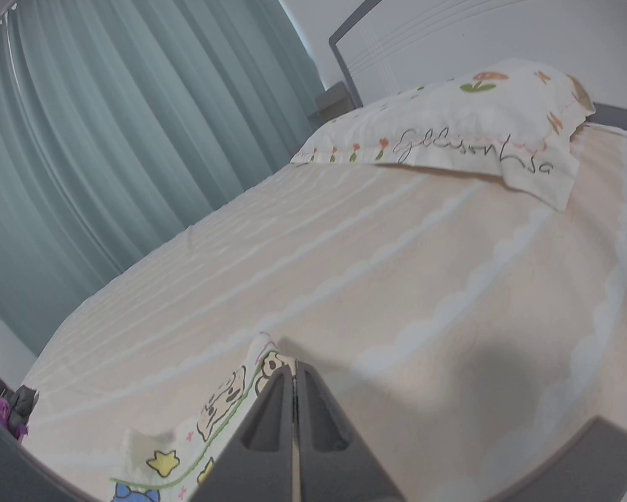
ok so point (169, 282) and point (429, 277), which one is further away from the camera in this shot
point (169, 282)
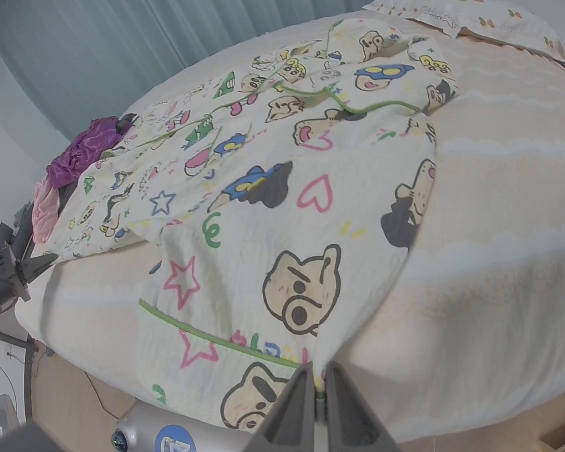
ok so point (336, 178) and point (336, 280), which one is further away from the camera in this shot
point (336, 178)
